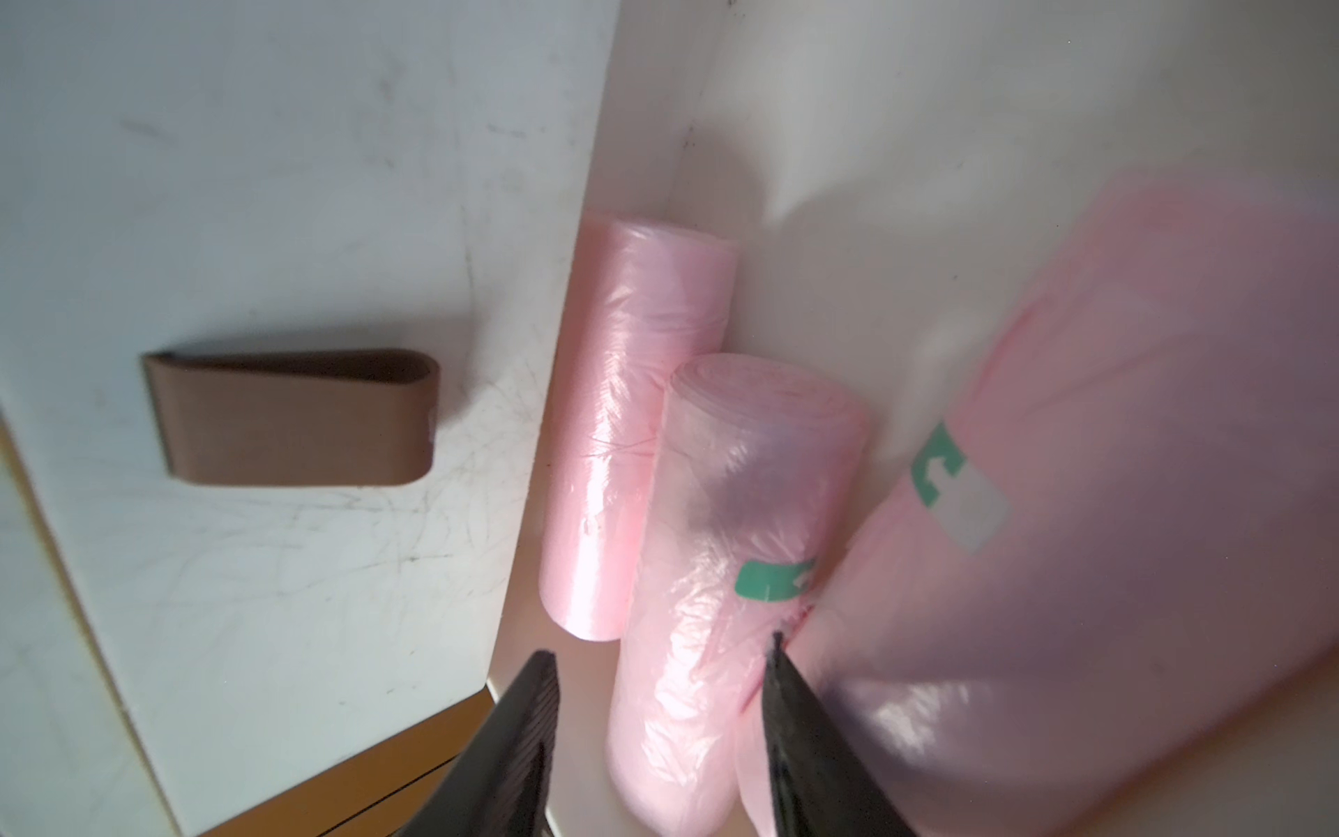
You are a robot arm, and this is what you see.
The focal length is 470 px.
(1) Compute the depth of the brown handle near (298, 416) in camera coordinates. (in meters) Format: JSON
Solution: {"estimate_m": 0.074}
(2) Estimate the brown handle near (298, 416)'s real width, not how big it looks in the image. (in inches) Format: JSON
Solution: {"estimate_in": 0.8}
